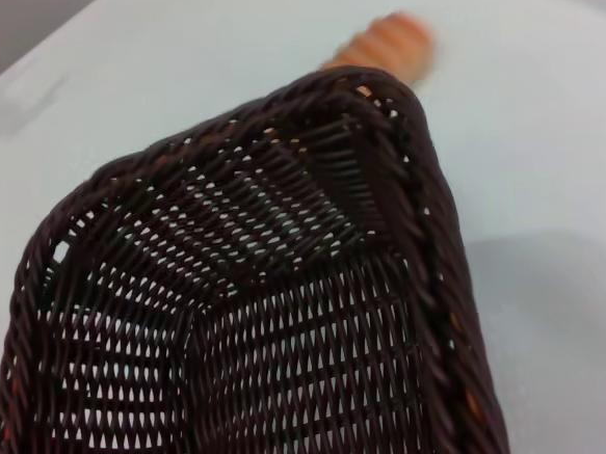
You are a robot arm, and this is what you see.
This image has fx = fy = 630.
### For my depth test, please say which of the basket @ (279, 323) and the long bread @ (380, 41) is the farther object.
long bread

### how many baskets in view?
There is one basket.

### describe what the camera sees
A dark brown woven container sits on a white surface, with a blurry orange-brown item that looks like bread partly hidden behind it.

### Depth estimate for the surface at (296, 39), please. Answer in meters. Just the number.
0.556

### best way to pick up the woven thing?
Pinch it by the rim.

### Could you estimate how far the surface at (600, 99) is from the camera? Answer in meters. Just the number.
0.422

